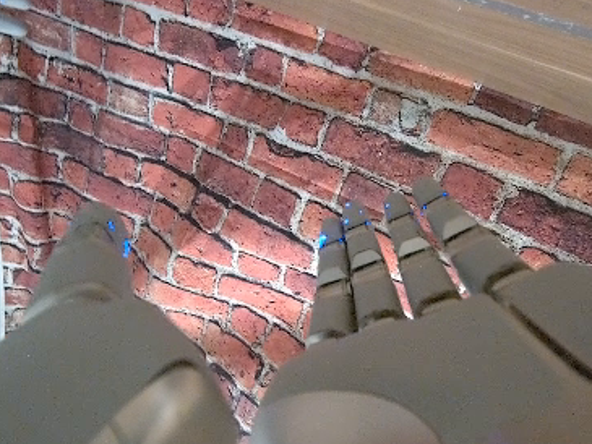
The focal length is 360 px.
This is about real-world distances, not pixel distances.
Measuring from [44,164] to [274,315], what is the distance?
0.66 metres

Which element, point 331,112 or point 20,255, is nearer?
point 331,112

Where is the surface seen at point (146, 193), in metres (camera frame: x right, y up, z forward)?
(-0.342, 0.059, 0.872)

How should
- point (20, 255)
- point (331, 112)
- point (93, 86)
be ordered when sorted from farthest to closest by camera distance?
point (20, 255), point (93, 86), point (331, 112)

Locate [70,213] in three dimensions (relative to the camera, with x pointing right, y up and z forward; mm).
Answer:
(-559, 18, 956)

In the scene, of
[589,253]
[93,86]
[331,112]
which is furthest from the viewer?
[93,86]

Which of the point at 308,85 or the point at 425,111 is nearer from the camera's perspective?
the point at 425,111

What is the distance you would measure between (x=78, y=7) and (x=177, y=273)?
58.1 centimetres

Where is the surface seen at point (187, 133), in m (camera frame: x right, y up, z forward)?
(-0.229, 0.173, 0.806)

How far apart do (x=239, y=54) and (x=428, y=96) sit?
1.224 ft

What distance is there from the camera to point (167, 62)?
77.9 cm

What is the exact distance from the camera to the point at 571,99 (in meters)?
0.44

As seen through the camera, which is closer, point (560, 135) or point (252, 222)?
point (560, 135)

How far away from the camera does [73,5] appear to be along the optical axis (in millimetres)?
855

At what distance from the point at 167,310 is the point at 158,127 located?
372mm

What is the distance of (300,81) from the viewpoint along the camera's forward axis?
664 mm

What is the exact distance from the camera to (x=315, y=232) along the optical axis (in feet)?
2.02

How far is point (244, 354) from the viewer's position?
2.451 feet

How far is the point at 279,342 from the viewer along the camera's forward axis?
2.352 ft

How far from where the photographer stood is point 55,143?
3.080 ft

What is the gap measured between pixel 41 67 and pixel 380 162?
824mm

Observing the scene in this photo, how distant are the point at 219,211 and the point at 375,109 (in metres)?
0.34

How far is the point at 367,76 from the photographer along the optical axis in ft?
2.00
